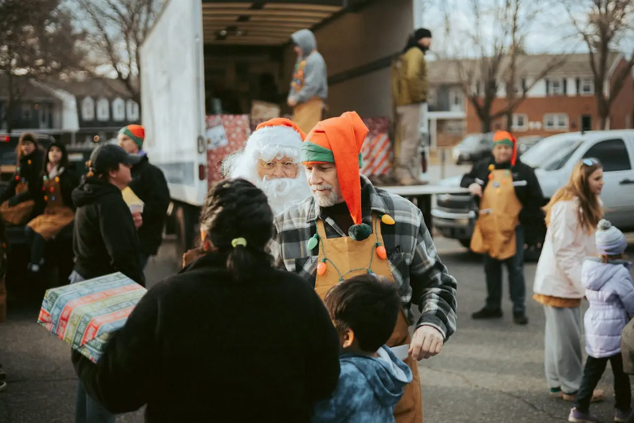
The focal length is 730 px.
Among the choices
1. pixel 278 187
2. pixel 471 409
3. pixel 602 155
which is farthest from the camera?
pixel 602 155

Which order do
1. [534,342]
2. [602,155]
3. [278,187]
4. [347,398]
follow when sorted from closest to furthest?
[347,398]
[278,187]
[534,342]
[602,155]

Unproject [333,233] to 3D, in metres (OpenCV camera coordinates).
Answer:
(0.06, 0.09, 2.84)

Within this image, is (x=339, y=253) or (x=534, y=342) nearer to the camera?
(x=339, y=253)

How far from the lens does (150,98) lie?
1320cm

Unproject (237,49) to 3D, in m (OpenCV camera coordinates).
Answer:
(-1.53, -3.15, 14.27)

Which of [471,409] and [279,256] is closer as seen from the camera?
[279,256]

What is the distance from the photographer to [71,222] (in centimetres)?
787

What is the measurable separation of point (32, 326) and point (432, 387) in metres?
4.36

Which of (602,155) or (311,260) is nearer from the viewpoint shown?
(311,260)

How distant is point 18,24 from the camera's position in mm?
9180

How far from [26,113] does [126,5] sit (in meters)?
49.9

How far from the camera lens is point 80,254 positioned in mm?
4559

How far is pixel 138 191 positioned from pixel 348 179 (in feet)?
14.6

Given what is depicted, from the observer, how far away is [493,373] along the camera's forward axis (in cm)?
604

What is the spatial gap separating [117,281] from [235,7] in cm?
952

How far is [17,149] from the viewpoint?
8734 millimetres

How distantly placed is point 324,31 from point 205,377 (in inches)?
415

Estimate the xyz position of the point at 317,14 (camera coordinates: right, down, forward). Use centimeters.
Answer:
(0, -305, 1136)

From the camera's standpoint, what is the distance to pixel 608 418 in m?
4.96

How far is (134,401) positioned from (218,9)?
10183 millimetres

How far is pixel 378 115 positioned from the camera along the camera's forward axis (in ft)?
33.7

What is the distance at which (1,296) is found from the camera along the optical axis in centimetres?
528
